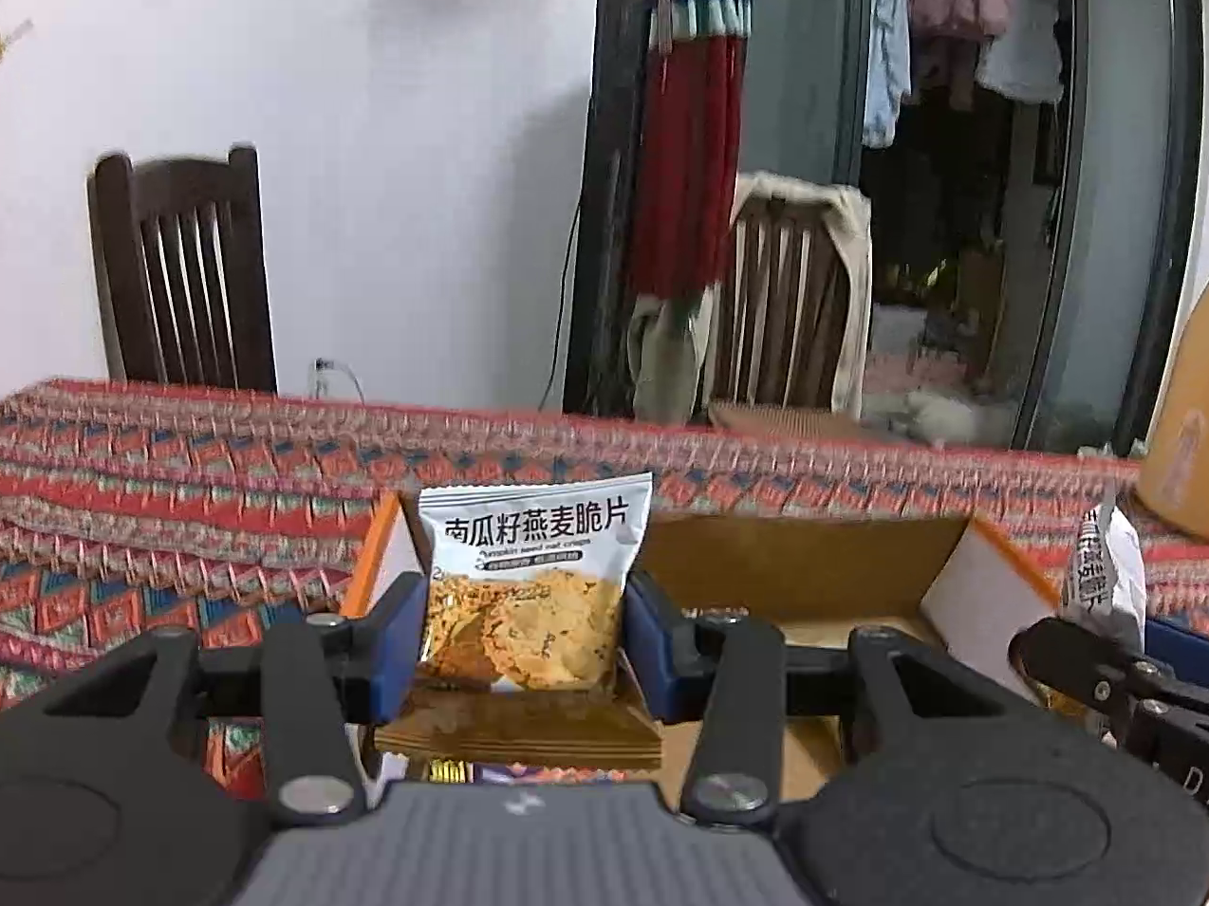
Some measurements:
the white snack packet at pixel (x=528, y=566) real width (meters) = 0.038
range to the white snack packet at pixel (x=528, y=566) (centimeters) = 13.7
